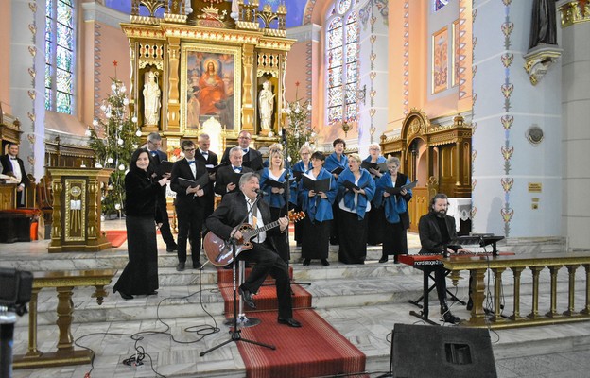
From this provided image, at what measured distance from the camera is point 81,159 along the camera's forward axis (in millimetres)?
14758

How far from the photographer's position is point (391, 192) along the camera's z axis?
6574 millimetres

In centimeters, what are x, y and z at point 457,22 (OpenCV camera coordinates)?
(412, -424, 1135)

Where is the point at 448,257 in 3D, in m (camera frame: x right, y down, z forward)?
(1.62, 0.72, 4.70)

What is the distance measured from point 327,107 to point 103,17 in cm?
906

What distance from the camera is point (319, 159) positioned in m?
6.37

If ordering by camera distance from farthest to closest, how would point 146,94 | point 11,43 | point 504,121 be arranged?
point 146,94
point 11,43
point 504,121

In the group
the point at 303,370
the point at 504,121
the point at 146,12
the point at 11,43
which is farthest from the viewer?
the point at 146,12

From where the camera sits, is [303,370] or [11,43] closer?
[303,370]

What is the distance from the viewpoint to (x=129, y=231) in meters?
5.10

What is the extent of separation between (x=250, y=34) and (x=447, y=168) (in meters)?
6.91

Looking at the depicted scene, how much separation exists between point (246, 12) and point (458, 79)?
21.4 ft

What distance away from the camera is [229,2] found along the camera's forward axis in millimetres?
13531

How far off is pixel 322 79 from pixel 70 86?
9.61 metres

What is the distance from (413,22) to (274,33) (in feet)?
13.6

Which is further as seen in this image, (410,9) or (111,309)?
(410,9)

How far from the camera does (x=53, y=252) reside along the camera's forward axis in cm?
617

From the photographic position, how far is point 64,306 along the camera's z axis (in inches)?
150

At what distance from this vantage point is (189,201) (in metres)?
5.87

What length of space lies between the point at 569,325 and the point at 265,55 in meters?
11.1

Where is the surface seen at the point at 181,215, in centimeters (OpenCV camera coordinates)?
(-149, 35, 585)

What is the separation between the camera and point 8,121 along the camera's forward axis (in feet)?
33.1

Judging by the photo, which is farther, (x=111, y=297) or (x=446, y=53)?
(x=446, y=53)
